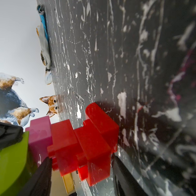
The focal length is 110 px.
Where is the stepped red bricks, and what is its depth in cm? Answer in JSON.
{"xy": [88, 146], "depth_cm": 8.5}
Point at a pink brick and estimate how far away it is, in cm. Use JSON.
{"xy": [40, 136], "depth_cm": 9.7}
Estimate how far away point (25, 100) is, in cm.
66.2
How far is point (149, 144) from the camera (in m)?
0.070
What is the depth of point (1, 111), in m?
0.631
